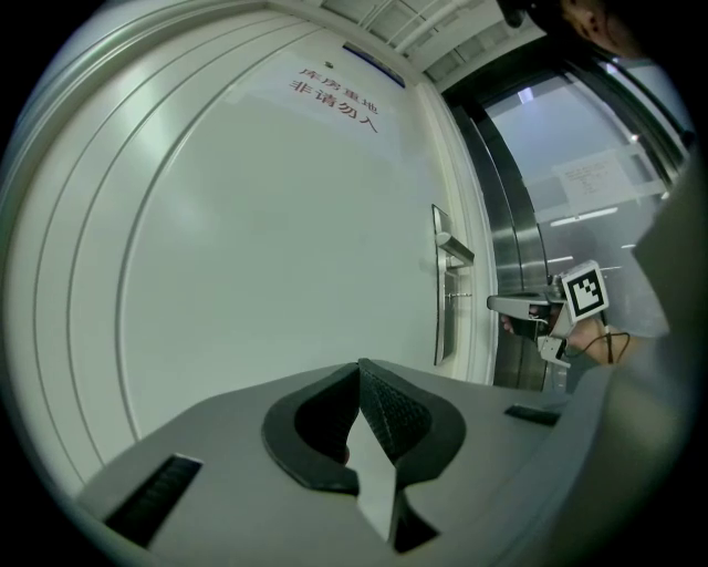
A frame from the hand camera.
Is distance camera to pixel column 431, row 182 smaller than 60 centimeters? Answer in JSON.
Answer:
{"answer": true}
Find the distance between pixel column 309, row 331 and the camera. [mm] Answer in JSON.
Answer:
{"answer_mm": 163}
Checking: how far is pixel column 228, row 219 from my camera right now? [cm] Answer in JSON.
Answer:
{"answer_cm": 12.9}
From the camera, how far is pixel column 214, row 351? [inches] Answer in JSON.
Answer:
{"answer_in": 4.4}
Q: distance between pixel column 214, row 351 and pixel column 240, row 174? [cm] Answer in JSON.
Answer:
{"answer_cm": 17.4}
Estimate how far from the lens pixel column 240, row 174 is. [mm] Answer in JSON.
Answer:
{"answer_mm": 135}
